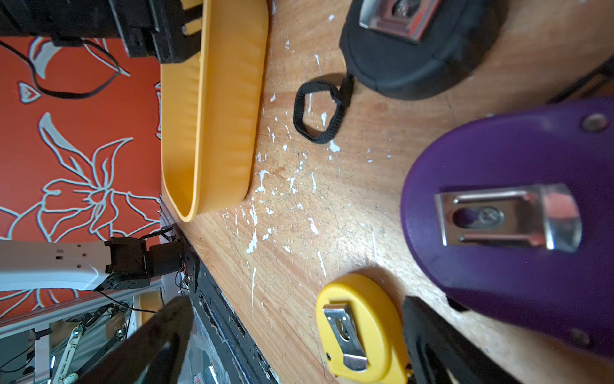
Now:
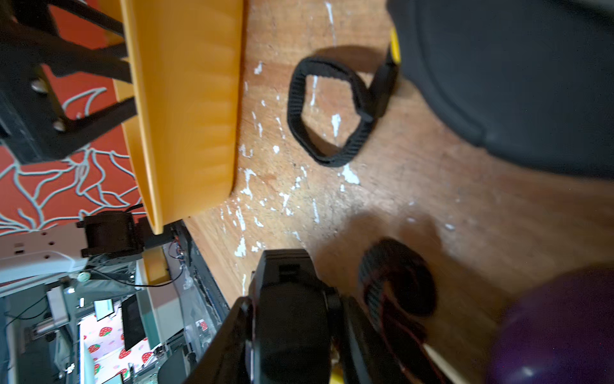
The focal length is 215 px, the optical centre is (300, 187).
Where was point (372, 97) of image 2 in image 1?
[341, 92]
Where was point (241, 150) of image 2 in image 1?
[258, 157]
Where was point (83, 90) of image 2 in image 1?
[114, 139]
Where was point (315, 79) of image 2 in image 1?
[310, 95]
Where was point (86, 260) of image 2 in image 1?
[106, 277]
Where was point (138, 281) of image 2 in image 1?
[132, 329]
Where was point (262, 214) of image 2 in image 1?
[273, 202]
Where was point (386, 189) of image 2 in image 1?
[355, 147]
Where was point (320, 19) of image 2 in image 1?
[312, 63]
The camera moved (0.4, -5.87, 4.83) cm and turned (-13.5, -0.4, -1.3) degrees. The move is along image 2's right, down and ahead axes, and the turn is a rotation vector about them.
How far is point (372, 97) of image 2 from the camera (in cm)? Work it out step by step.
Match in image 1: (341, 92)
Lens distortion: small, but non-square pixels can throw off triangulation
Depth by eye ≈ 7.9 cm
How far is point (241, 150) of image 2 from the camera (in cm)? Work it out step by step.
Match in image 1: (258, 157)
Lens distortion: small
Corrected for the turn = (258, 157) rotated by (13.5, 0.4, 1.3) degrees = (258, 102)
Shift in y = 102 − 150 = -48 px
Pixels from centre = 102 − 187 = -85 px
Depth = (focal length × move down − pixels from centre × move ahead) ÷ shift = (215 × (-5.87) − (-85) × 4.83) ÷ (-48) = (-1262.05 − (-410.55)) ÷ (-48) = -851.5 ÷ (-48) = 17.7 cm
